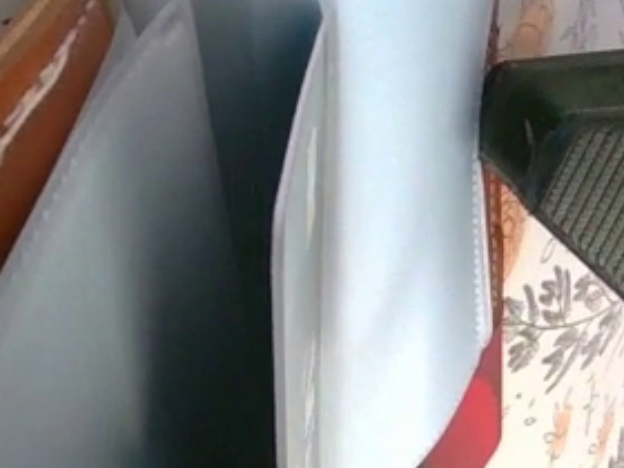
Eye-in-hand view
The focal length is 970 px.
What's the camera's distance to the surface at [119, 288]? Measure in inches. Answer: 3.7 inches
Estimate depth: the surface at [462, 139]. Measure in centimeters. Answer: 15.0 centimeters
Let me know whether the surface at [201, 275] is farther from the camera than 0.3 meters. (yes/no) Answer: No
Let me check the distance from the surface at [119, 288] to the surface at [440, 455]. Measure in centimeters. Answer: 12.4 centimeters
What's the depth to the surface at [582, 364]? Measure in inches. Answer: 11.2 inches
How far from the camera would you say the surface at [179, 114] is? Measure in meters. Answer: 0.099 meters
